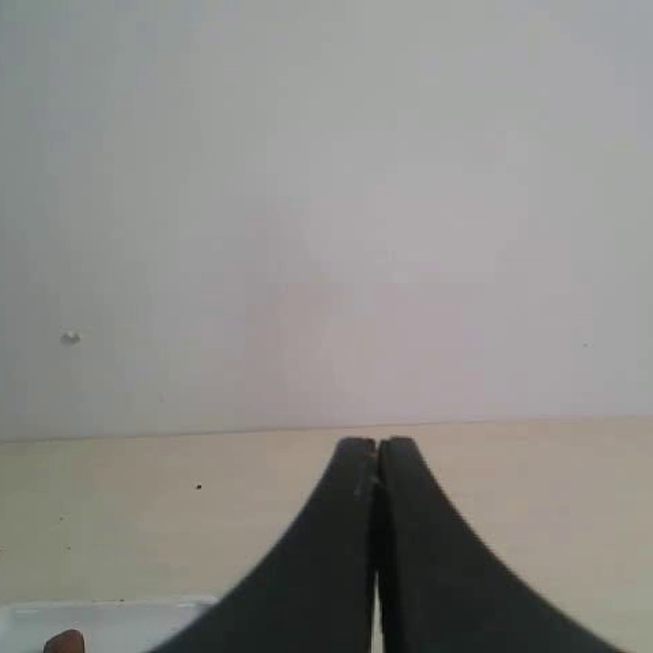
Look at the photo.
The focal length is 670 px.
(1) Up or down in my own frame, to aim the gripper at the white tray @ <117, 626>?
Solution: It's down in the gripper's frame.
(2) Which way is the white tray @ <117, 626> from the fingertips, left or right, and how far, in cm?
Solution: Around 17.3 cm left.
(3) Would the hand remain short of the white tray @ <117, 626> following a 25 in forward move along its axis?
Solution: nope
